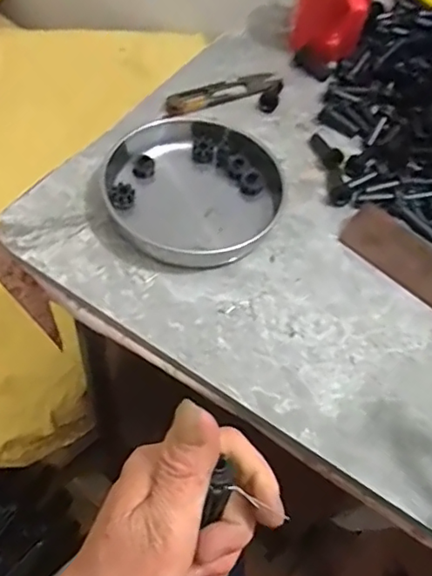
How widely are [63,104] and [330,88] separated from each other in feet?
1.830

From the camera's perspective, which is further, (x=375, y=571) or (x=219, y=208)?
(x=375, y=571)

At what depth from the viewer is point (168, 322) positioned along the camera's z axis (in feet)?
1.350

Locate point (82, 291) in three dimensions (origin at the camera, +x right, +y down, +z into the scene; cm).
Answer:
(-9.7, 0.3, 42.0)

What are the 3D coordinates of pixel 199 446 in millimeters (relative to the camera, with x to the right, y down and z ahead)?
(-7, 67, 240)

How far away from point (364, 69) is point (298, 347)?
32.5cm

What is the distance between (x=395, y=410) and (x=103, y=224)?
258 millimetres

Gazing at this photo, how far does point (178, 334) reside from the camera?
40.7 cm

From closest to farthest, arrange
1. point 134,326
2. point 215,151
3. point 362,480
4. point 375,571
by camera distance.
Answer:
1. point 362,480
2. point 134,326
3. point 215,151
4. point 375,571

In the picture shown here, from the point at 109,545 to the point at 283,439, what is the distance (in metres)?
0.167

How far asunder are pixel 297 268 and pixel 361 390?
0.108 metres

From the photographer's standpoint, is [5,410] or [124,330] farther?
[5,410]

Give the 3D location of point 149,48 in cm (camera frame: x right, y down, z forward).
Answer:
(-11.0, -39.5, 97.4)

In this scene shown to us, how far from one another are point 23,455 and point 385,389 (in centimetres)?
64.9

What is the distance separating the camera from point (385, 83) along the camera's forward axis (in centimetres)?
57.1

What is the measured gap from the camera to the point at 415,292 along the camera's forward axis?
44.7 centimetres

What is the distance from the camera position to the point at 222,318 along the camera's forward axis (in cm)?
41.8

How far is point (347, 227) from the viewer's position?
46.7cm

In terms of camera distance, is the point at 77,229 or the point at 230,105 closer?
the point at 77,229

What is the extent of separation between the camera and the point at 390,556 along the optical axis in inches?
41.91

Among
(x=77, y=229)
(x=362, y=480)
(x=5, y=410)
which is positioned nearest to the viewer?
(x=362, y=480)

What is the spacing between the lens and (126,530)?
9.36 inches

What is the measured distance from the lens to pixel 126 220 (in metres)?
0.461
